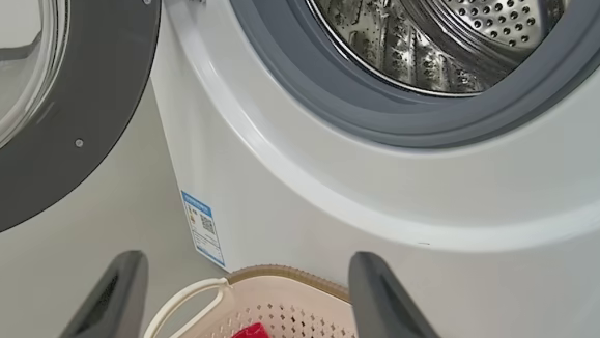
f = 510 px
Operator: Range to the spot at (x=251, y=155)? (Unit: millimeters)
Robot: Looks like 539 millimeters.
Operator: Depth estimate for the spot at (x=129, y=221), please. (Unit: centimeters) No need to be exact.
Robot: I'd estimate 88 centimeters.
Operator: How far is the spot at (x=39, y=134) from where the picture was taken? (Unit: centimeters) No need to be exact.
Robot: I'd estimate 46 centimeters.
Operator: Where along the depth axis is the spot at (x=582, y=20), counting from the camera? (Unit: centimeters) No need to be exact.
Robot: Roughly 30 centimeters from the viewpoint.
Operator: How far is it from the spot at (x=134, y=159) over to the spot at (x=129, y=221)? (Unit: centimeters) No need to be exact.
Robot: The distance is about 22 centimeters.
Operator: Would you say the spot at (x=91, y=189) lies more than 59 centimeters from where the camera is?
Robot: Yes
